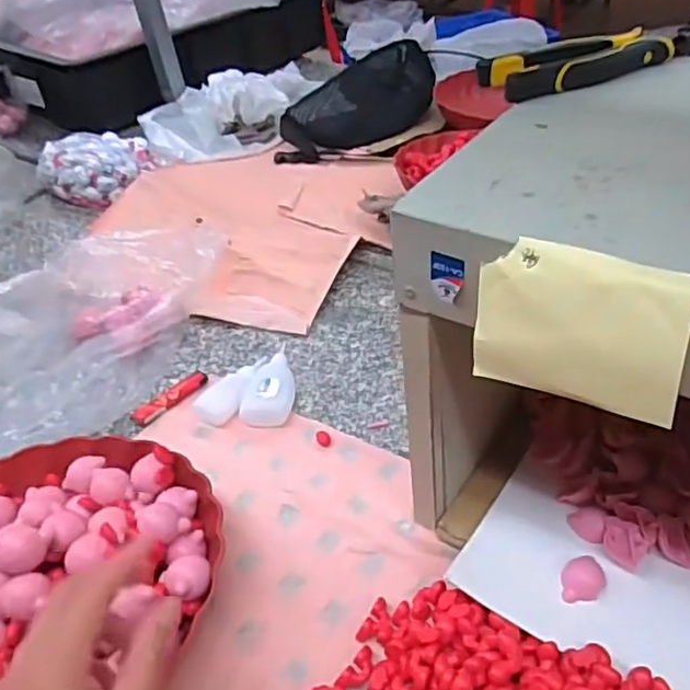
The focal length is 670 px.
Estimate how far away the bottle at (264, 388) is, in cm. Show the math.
Opposite edges: (282, 348), (252, 427)
Actual span ~ 8.0 cm
Span in the image = sqrt((282 - 252)**2 + (427 - 348)**2) = 85 px
Depth = focal length * actual span / span in the image = 670 * 8.0 / 85 = 63.1 cm
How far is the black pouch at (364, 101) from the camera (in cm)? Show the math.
Opposite edges: (274, 159), (434, 69)
Actual span ~ 30.6 cm
Span in the image = sqrt((434 - 274)**2 + (159 - 69)**2) = 184 px
Depth = focal length * actual span / span in the image = 670 * 30.6 / 184 = 111.4 cm
